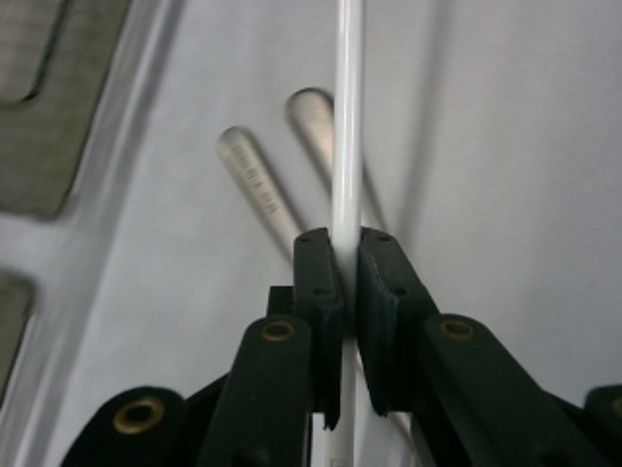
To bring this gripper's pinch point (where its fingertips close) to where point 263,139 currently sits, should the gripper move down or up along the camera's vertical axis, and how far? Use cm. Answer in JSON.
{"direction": "up", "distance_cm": 4.3}

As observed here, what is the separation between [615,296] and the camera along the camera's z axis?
0.13m

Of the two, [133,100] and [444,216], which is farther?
[133,100]

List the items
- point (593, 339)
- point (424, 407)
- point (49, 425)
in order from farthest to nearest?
point (49, 425) > point (593, 339) > point (424, 407)

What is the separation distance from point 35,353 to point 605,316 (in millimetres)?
201

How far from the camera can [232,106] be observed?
16.3cm

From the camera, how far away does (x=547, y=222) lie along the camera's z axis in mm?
140

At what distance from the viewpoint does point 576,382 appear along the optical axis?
131mm

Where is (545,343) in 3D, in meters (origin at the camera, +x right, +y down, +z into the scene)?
(0.075, 0.035, 0.134)

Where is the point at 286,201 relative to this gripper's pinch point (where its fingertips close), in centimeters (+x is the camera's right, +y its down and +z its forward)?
(-1.7, -1.9, 4.0)

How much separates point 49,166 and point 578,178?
0.18m

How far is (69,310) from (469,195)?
154mm

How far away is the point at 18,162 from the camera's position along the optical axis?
13.8cm

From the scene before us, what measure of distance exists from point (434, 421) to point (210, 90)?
5.66 inches

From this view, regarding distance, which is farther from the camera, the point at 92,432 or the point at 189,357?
the point at 189,357

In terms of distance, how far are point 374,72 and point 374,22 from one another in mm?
21

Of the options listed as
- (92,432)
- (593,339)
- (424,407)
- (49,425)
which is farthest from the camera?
(49,425)

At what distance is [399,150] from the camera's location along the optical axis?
0.496 feet

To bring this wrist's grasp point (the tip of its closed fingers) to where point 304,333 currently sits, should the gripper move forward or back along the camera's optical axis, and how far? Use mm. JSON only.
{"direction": "back", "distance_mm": 43}

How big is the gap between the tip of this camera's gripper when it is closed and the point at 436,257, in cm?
4.5

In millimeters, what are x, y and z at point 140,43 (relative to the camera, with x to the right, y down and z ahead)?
(-71, -79, 174)

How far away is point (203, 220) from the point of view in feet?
0.52

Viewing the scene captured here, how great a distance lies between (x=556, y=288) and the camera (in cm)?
13.6

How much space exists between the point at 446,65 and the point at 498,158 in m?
0.04

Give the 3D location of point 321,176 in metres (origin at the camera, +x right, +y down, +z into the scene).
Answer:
(0.004, -0.021, 0.151)

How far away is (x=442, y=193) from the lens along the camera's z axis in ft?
0.48

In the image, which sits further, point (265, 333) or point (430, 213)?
point (430, 213)
